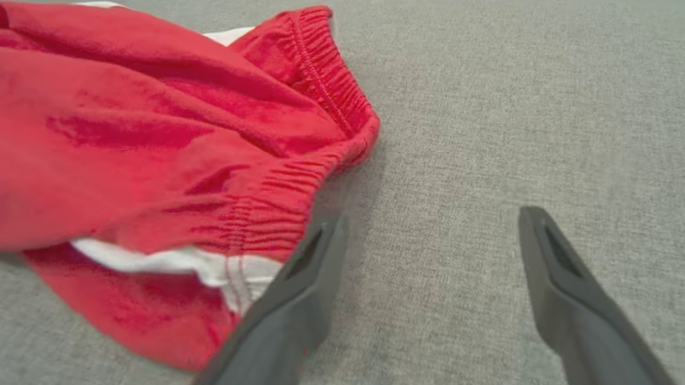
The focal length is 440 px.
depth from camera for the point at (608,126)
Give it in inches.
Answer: Looks like 7.2 inches.
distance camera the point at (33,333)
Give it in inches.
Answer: I'd estimate 6.6 inches.
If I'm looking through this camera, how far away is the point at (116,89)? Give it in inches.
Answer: Somewhere near 7.9 inches.
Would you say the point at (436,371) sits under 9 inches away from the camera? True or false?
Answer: True.
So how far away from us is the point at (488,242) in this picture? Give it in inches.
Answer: Somewhere near 6.0 inches.
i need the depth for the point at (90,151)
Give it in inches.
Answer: Somewhere near 7.5 inches.
